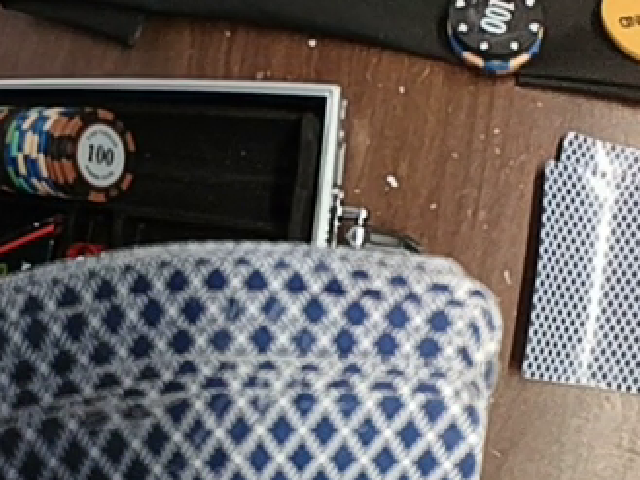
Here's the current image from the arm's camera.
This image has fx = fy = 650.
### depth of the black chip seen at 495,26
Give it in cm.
25.2 centimeters

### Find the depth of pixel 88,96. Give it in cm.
26.5 centimeters

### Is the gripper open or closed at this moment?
Can't tell; no gripper fingers are clearly visible.

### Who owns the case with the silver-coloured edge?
The photo can't tell us that.

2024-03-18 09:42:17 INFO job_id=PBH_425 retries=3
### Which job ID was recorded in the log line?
PBH_425

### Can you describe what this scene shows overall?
A brown wooden table holds poker gear, including an open case with a row of chips inside and more chips at the top right. Blue-and-white patterned playing cards lie on the right, and more cards with a similar pattern loom blurrily in the foreground.

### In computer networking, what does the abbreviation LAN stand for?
Local area network

